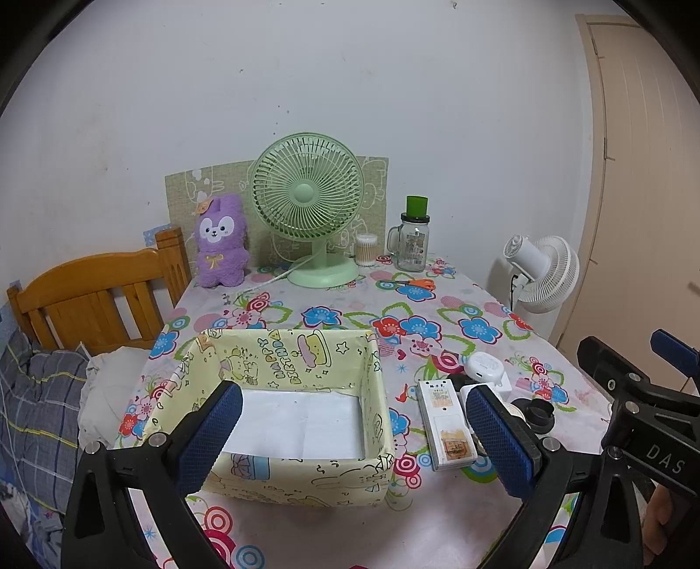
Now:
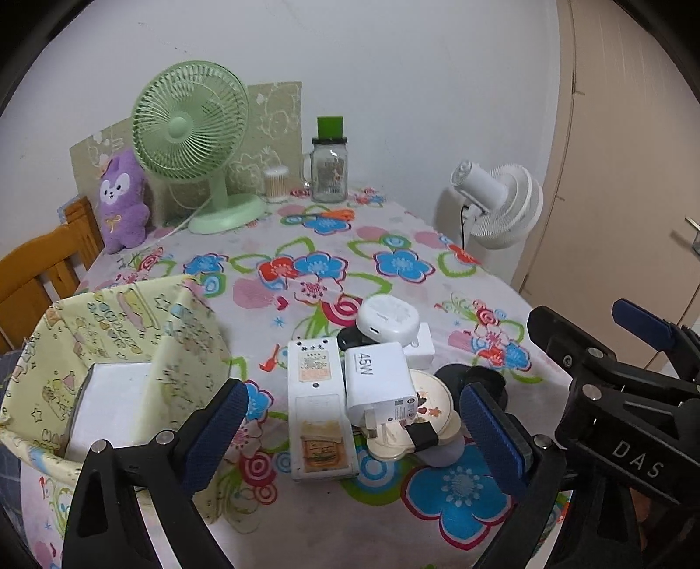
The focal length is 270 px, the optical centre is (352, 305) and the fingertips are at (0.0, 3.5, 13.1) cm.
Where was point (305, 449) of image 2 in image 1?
[445, 446]
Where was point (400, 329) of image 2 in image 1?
[494, 374]
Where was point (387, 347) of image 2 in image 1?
[488, 385]
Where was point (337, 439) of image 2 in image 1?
[463, 440]
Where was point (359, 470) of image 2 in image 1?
[477, 458]
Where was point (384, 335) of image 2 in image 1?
[485, 377]
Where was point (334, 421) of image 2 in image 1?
[459, 430]
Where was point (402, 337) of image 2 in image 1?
[495, 379]
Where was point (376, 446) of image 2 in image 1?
[482, 447]
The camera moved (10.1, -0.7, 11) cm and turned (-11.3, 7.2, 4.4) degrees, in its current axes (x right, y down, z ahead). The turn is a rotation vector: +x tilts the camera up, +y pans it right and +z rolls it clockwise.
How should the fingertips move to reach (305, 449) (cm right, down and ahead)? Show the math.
In image 1: (445, 446)
Lens distortion: too large to triangulate
Depth: about 15.5 cm
Right of the camera: about -3.0 cm
Down from the camera: about 9.3 cm
From the fingertips = (right, down, depth) - fingertips = (-3.0, 9.3, 15.5) - (0.0, 3.5, 13.1) = (-3.0, 5.8, 2.4) cm
Between the fingers? no
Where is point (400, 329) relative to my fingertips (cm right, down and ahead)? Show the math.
In image 1: (494, 374)
Lens distortion: too large to triangulate
Depth: about 20.7 cm
Right of the camera = (x - centre x) * depth / focal length = (400 - 352) * 20.7 / 270 = 3.7 cm
Down from the camera = (y - centre y) * depth / focal length = (329 - 305) * 20.7 / 270 = 1.8 cm
From the fingertips = (right, down, depth) - fingertips = (3.7, 1.8, 20.7) - (0.0, 3.5, 13.1) = (3.7, -1.7, 7.6) cm
Between the fingers? no
